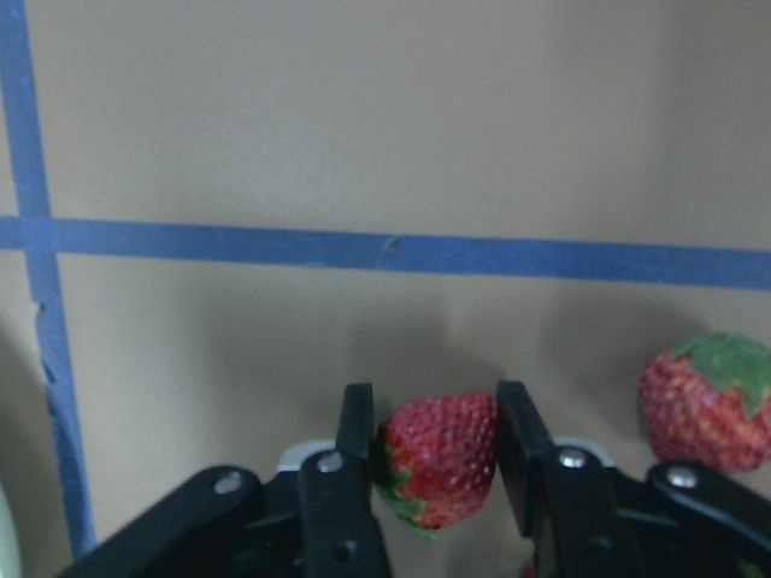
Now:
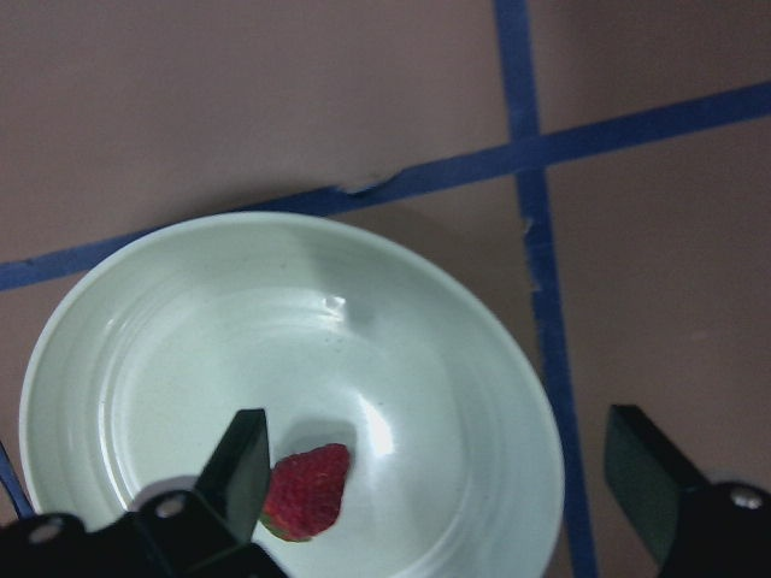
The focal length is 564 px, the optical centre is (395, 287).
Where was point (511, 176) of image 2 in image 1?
[21, 252]
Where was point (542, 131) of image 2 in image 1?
[53, 214]
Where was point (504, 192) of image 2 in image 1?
[13, 267]
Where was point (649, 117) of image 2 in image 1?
[167, 227]
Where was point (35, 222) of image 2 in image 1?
out of view
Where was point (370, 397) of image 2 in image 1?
out of view
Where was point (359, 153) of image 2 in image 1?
out of view
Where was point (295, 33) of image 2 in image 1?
out of view
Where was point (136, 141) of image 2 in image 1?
out of view
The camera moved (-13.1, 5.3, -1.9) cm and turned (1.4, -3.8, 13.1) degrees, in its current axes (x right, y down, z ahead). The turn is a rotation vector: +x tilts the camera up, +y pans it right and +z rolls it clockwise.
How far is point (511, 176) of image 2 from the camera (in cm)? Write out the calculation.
In image 1: (21, 252)
Lens distortion: small
With the camera's turn undone = (21, 252) rotated by (-1.4, 3.8, -13.1) degrees = (75, 345)
Disparity in x = 75 - 511 = -436 px
Pixels from centre = 75 - 395 = -320 px
Depth = (focal length * move right - pixels from centre * move ahead) / disparity = (564 * (-13.1) - (-320) * (-1.9)) / (-436) = (-7388.4 - 608) / (-436) = -7996.4 / (-436) = 18.3 cm
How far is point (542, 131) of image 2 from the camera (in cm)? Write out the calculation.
In image 1: (53, 214)
Lens distortion: small
With the camera's turn undone = (53, 214) rotated by (-1.4, 3.8, -13.1) degrees = (97, 302)
Disparity in x = 97 - 542 = -445 px
Pixels from centre = 97 - 395 = -298 px
Depth = (focal length * move right - pixels from centre * move ahead) / disparity = (564 * (-13.1) - (-298) * (-1.9)) / (-445) = (-7388.4 - 566.2) / (-445) = -7954.6 / (-445) = 17.9 cm
